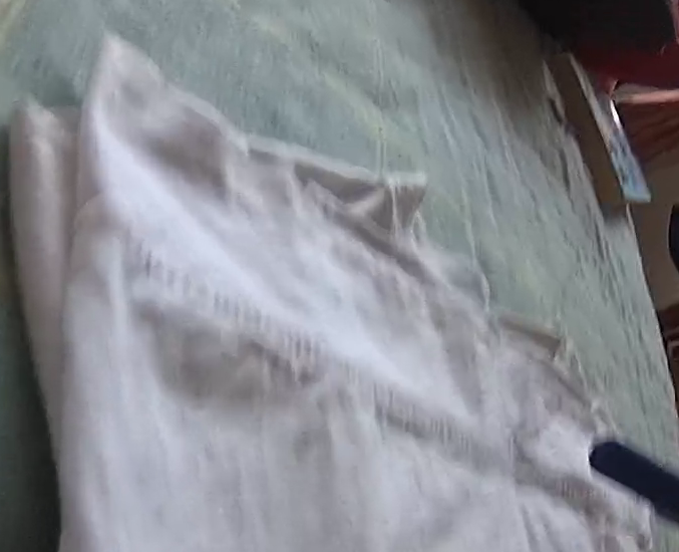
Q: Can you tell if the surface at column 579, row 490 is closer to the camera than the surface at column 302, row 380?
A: Nope
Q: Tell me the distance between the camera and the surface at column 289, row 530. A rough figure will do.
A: 164 mm
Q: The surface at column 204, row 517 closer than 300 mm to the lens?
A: Yep
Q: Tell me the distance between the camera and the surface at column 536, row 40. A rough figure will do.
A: 752 mm
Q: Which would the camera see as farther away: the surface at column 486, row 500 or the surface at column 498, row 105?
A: The surface at column 498, row 105
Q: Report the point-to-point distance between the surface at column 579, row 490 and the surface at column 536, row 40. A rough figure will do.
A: 548 mm
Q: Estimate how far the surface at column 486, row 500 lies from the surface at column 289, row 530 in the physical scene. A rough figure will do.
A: 119 mm
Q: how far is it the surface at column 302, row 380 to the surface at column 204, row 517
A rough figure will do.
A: 51 mm
